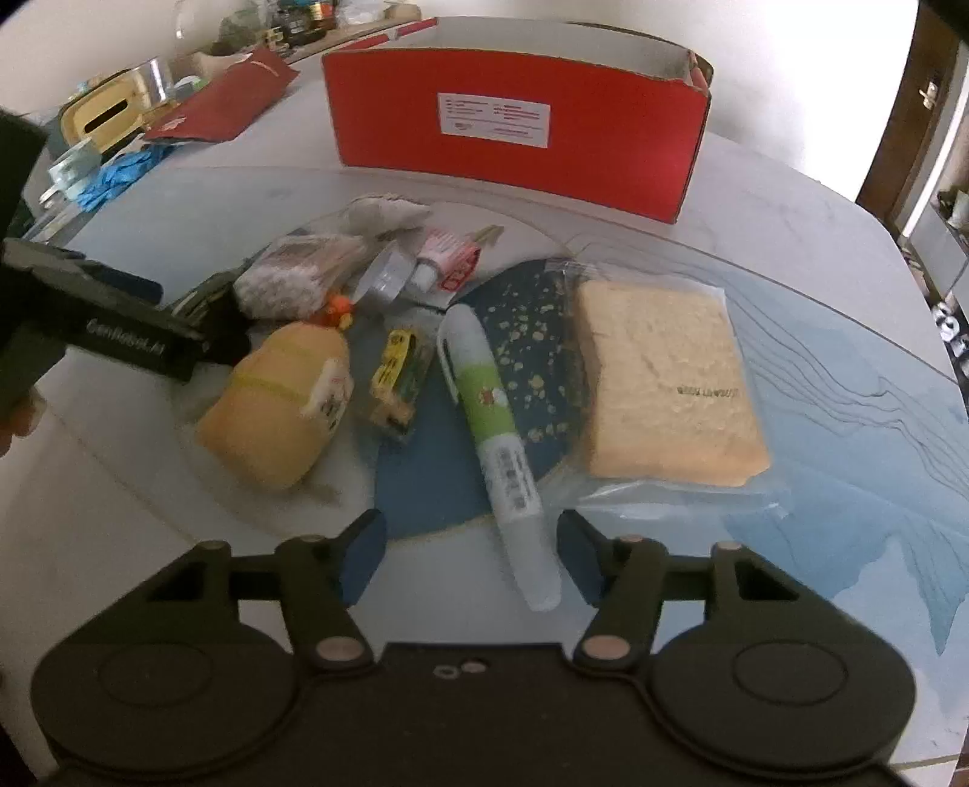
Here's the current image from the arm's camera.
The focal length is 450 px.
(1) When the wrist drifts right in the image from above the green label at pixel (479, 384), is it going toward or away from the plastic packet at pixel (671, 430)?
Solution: toward
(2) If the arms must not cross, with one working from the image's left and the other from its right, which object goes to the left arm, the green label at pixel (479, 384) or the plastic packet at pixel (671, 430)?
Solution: the green label
